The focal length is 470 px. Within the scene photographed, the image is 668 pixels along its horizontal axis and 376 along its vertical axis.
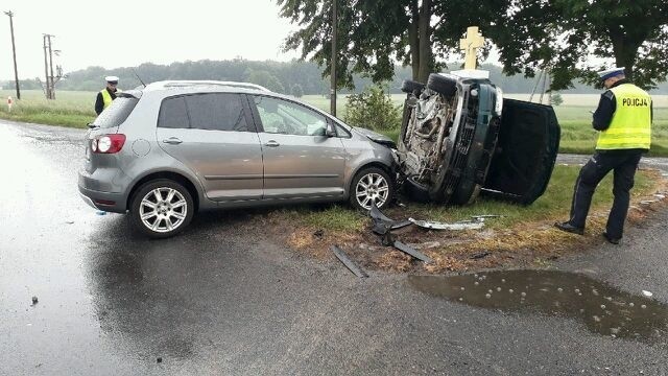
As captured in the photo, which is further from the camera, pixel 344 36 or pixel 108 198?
pixel 344 36

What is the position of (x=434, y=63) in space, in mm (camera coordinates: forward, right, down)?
(20266, 4307, -5334)

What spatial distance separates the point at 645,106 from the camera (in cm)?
512

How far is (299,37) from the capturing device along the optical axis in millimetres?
19750

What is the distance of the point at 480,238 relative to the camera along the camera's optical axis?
208 inches

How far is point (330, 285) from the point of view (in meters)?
4.12

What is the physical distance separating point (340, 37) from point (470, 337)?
1700 centimetres

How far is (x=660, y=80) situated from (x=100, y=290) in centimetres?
2073

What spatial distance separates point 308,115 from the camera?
591 cm

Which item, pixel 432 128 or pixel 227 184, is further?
pixel 432 128

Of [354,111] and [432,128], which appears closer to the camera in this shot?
[432,128]

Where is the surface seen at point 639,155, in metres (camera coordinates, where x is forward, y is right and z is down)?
(5.22, 3.36, -0.36)

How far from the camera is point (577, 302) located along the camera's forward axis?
3.93 meters

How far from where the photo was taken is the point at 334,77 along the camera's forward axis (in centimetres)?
1895

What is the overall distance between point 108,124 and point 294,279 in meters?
2.65

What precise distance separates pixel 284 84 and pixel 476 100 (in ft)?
141

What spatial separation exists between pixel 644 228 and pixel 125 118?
21.0 ft

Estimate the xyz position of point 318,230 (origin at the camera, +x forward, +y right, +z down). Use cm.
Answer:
(542, -17, 48)

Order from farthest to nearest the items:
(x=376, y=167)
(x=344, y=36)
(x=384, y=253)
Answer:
1. (x=344, y=36)
2. (x=376, y=167)
3. (x=384, y=253)

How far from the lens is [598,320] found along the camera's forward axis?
3627 millimetres

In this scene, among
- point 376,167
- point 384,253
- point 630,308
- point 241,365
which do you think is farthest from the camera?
point 376,167

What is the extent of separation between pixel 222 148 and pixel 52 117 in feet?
68.5

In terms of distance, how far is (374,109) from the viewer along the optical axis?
1878cm
